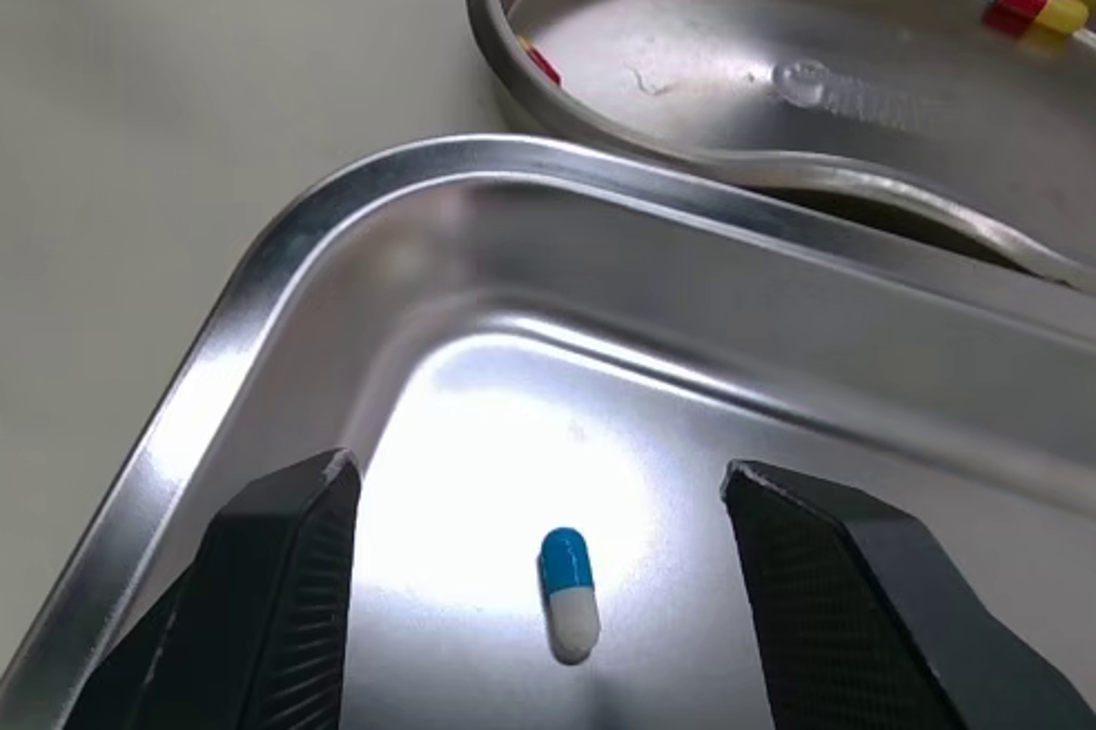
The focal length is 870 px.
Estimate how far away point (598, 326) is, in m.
0.16
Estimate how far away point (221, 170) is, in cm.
17.5
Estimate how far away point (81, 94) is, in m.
0.18
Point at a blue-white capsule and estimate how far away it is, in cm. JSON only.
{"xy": [569, 584], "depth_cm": 13.4}
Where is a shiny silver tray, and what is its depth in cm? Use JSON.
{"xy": [544, 332], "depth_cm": 15.8}
